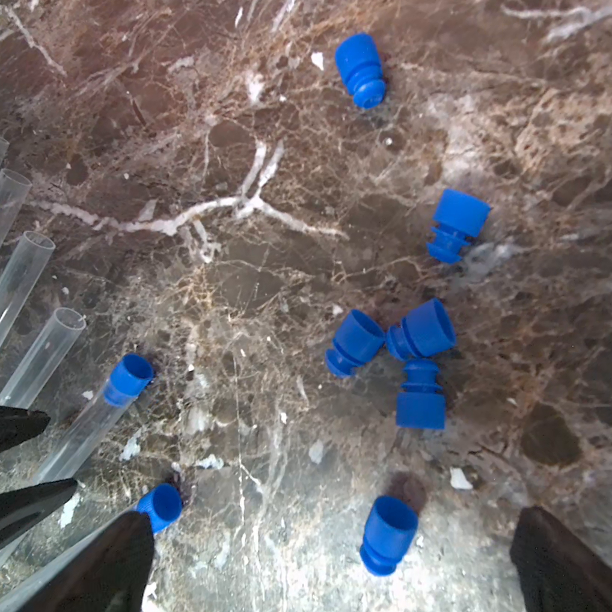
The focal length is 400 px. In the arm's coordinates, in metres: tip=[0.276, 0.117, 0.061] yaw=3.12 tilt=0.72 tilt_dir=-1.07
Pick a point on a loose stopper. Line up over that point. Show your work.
Loose stopper: pixel (389, 535)
Where the gripper would land: (387, 475)
Error right in the image: about 0.004 m
Error up in the image: about -0.013 m
Image right, in the arm's axes = (cos(yaw), sin(yaw)) = (cos(3.12), sin(3.12)) = (-1.000, 0.022)
Image up, in the arm's axes = (-sin(yaw), cos(yaw)) = (-0.022, -1.000)
Move = error right * image right + error up * image up = 0.004 * (-1.000, 0.022) + (-0.013) * (-0.022, -1.000) = (-0.004, 0.013) m
Target = tip + move = (0.276, 0.117) + (-0.004, 0.013) = (0.272, 0.130) m
Distance to move = sqrt((-0.004)^2 + 0.013^2) = 0.014 m
Already lined up (within 0.02 m)? 0.014 < 0.02, so yes
